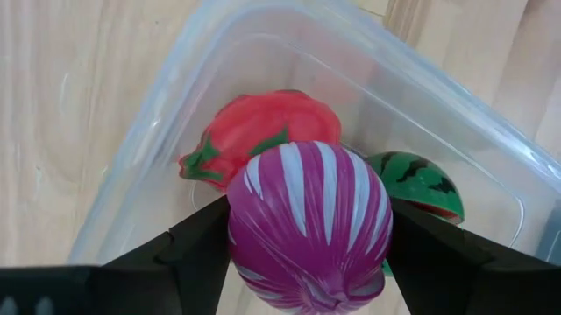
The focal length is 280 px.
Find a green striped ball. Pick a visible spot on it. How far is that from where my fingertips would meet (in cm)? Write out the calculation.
Where the fingertips would meet: at (309, 209), depth ≈ 11.0 cm
Green striped ball: at (416, 182), depth ≈ 12.4 cm
Ahead = object depth - fingertip depth = 12.4 - 11.0 = 1.4 cm
Right of the fingertips ≈ 4.8 cm
Down from the fingertips ≈ -0.9 cm
Total distance = √(ahead² + right² + down²) = √(1.4² + 4.8² + (-0.9)²) = 5.1 cm
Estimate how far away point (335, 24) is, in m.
0.159
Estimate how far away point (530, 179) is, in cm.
21.1
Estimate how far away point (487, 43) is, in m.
0.181
